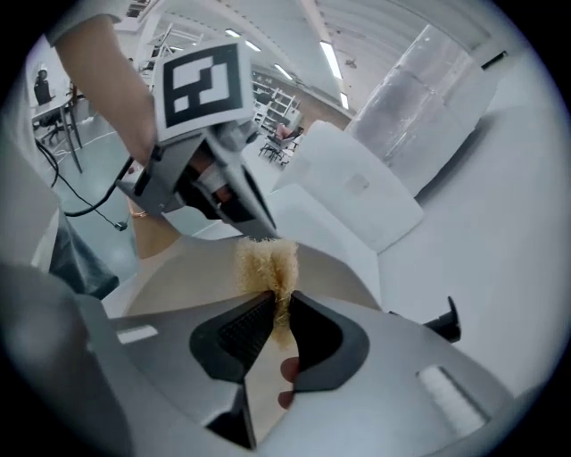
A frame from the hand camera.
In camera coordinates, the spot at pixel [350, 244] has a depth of 0.401 meters.
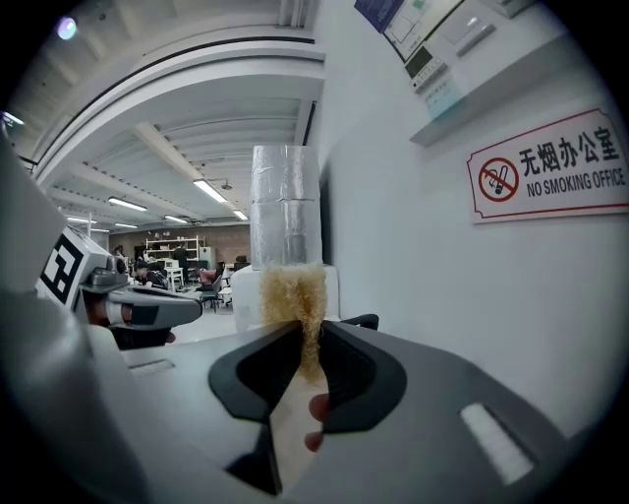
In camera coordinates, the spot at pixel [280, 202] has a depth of 0.714 meters.
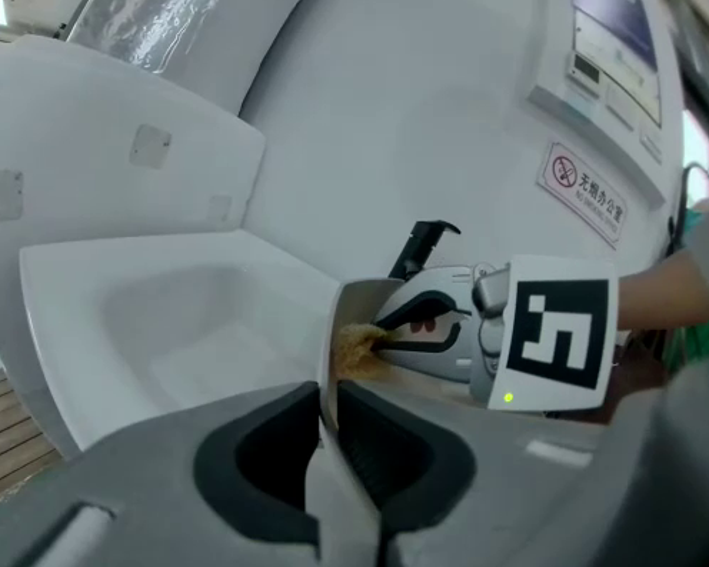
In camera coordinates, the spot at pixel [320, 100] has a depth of 0.372 meters.
